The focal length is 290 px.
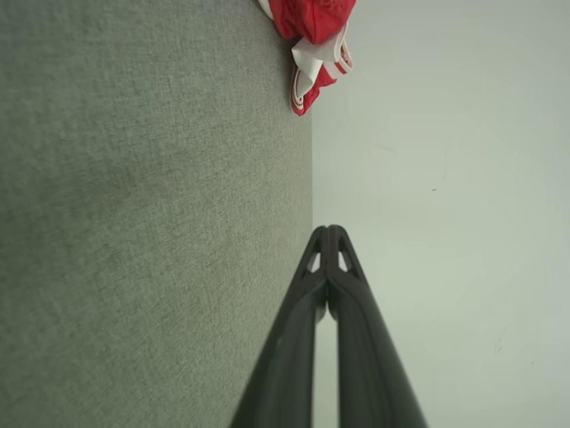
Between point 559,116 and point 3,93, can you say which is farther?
point 559,116

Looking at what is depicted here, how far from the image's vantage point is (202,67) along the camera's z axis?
0.178 meters

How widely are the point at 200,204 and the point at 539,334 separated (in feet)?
2.257

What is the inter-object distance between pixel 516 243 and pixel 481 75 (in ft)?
0.996

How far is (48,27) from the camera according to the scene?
0.327 feet

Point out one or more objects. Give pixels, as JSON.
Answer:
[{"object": "garment", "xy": [314, 36]}]

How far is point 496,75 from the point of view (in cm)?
43.2

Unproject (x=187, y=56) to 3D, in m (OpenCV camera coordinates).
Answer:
(-0.052, -0.085, 0.165)

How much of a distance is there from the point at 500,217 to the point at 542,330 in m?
0.259

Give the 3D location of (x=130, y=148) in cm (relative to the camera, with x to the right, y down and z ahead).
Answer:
(-6.8, -2.9, 13.6)

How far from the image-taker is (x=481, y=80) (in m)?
0.440

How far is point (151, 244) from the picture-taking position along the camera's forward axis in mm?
149

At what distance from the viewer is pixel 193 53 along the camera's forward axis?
0.170 metres

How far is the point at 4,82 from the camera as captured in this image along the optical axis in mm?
95

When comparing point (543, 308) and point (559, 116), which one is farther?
point (543, 308)

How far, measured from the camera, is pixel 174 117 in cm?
15.8

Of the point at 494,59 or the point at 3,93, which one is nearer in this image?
the point at 3,93

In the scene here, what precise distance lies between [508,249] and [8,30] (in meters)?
0.643
